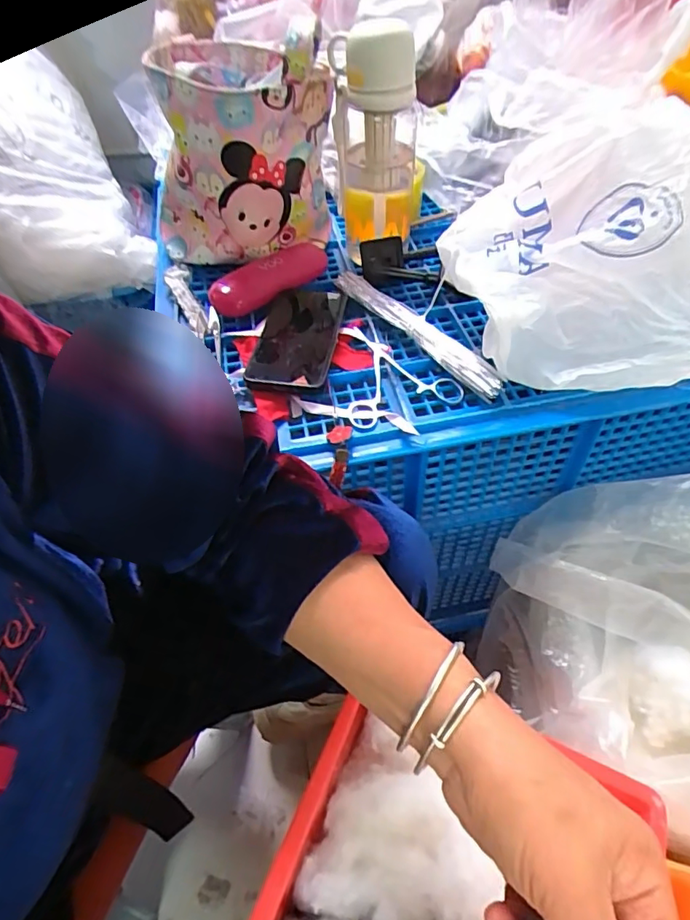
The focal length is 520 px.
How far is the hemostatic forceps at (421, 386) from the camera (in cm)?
53.3
